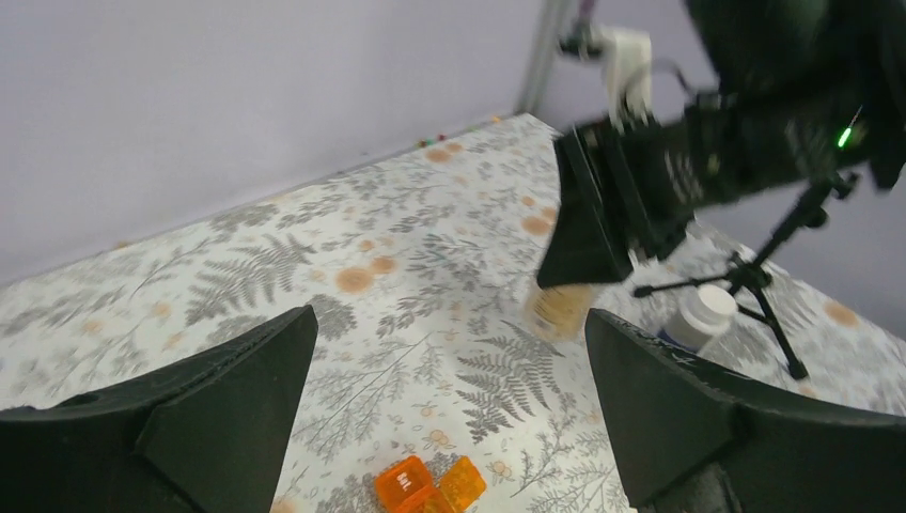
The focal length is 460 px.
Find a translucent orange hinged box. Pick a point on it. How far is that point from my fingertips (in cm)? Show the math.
Where the fingertips would meet: at (448, 319), depth: about 14.9 cm
Translucent orange hinged box: at (410, 494), depth: about 34.5 cm
Ahead = object depth - fingertip depth = 34.5 - 14.9 = 19.6 cm
Right of the fingertips: about -3.1 cm
Down from the fingertips: about 15.7 cm
Straight-line distance = sqrt(ahead^2 + right^2 + down^2) = sqrt(19.6^2 + (-3.1)^2 + 15.7^2) = 25.3 cm
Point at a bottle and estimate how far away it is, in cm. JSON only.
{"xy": [700, 321], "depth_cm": 45.4}
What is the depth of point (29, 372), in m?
0.392
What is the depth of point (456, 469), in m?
0.342
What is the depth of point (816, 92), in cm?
21.0
